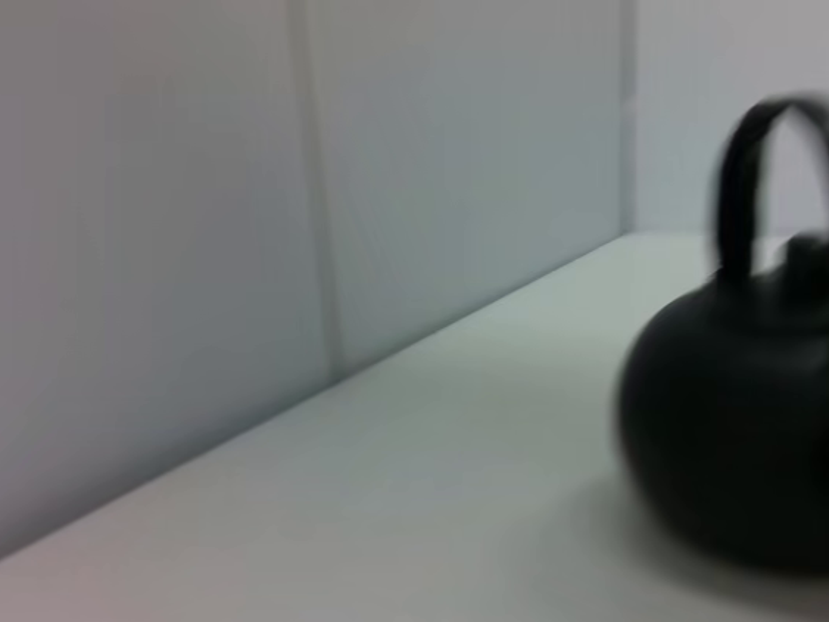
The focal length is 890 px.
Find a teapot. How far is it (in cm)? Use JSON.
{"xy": [773, 444], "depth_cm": 28.2}
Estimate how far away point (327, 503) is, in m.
0.40
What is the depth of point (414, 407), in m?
0.50
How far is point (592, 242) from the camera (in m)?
0.79
